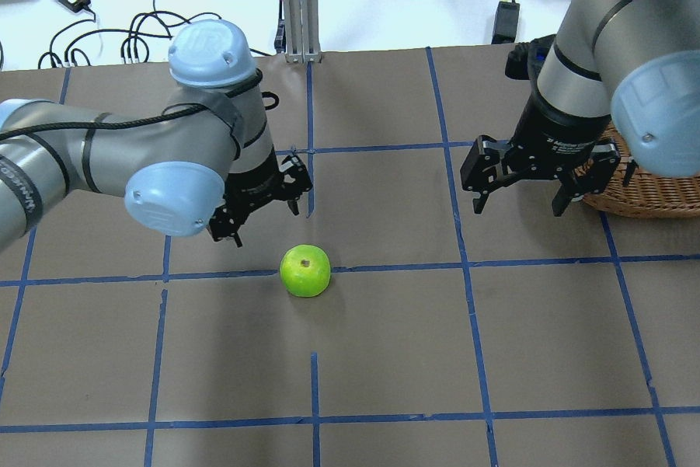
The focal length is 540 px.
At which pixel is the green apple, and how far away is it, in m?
(305, 270), 0.812 m
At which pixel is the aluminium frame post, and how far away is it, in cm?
(302, 42), 102.6 cm
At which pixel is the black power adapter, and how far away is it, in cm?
(506, 23), 115.5 cm
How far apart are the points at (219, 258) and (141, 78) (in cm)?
44.8
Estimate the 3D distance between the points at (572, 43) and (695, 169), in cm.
14.5
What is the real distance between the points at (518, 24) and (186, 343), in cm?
96.3
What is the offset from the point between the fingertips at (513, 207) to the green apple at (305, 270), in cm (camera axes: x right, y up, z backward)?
-24.4, -7.1, -17.2
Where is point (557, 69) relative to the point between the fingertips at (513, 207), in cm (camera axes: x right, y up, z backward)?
-3.7, 9.1, 18.7
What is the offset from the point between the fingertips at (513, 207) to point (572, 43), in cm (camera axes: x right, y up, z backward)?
-3.7, 10.2, 21.0
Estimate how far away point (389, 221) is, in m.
0.911
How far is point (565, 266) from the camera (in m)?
0.863
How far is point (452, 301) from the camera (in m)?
0.848
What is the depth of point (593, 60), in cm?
39.1
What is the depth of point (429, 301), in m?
0.851
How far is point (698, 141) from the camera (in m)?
0.328
